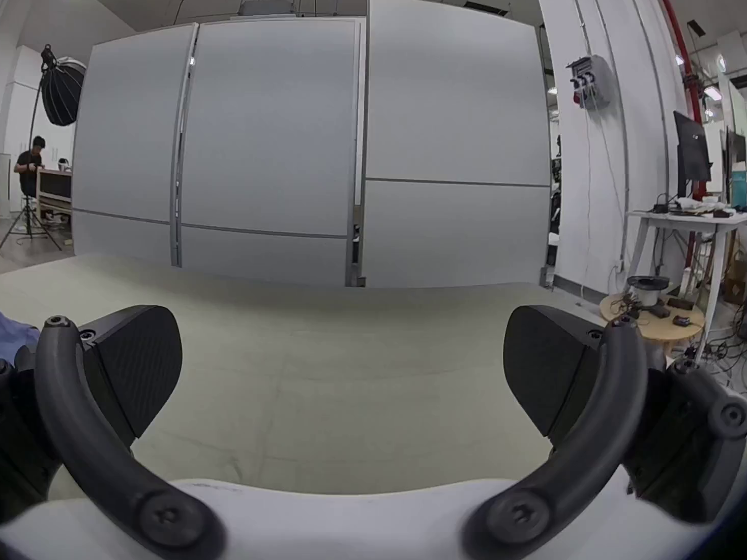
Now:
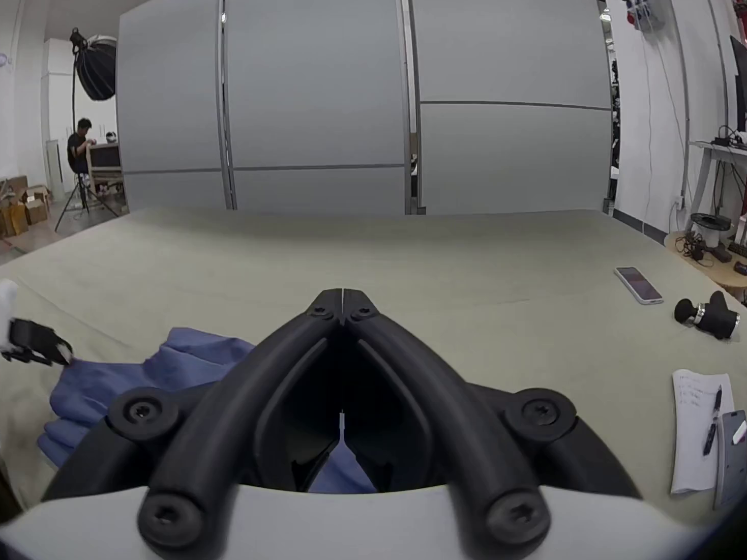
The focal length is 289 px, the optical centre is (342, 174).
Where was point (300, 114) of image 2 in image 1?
[251, 179]
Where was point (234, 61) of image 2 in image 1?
[194, 117]
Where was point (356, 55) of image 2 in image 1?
[310, 128]
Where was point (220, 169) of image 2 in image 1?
[169, 222]
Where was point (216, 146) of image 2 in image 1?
[167, 198]
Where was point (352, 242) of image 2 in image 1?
[291, 312]
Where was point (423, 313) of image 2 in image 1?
[353, 381]
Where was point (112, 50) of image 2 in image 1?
[80, 76]
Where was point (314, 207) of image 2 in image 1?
[257, 270]
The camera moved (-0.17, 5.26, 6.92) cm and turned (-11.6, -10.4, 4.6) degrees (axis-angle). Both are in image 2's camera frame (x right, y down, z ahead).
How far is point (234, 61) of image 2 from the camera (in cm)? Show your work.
Match in image 1: (194, 117)
Lens distortion: too large to triangulate
Depth ~ 146.6 cm
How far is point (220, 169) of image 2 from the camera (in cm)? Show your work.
Match in image 1: (169, 222)
Lens distortion: too large to triangulate
Depth ~ 157.0 cm
